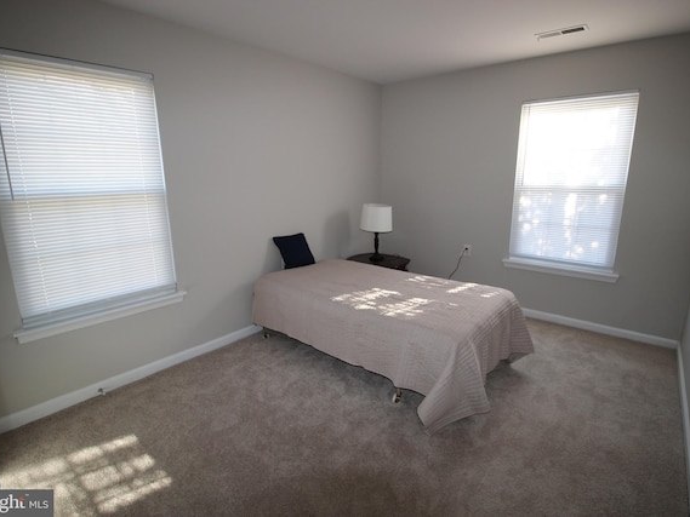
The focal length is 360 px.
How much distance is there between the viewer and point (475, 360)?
6.76ft

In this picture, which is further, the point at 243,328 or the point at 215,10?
the point at 243,328

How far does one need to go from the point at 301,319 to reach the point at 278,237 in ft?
3.26

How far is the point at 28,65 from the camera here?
83.3 inches

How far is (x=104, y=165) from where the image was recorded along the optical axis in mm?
2431

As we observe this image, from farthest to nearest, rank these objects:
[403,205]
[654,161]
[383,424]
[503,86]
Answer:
[403,205], [503,86], [654,161], [383,424]

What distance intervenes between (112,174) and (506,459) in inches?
118

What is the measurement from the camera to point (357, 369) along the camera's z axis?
2.83 metres

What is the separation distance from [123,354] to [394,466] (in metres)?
2.07

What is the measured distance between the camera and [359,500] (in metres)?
1.68

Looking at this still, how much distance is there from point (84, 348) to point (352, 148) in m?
3.17

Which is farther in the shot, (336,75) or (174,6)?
(336,75)

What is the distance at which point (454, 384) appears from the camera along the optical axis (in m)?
2.02

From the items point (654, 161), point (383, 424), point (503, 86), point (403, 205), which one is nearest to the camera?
point (383, 424)

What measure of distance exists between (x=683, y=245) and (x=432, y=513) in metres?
2.99

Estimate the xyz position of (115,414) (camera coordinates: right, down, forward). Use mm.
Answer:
(-1462, 1001, 2338)

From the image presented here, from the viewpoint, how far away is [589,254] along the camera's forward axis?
3.34 meters

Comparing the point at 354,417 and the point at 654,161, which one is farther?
the point at 654,161

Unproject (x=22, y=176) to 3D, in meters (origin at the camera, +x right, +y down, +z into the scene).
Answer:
(-1.87, -0.48, 2.14)

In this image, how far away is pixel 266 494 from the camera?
68.2 inches

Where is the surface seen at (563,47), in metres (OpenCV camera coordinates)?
(1.88, -1.82, 3.01)

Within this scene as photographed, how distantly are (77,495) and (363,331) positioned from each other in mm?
1691

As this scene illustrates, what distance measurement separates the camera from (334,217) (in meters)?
4.15
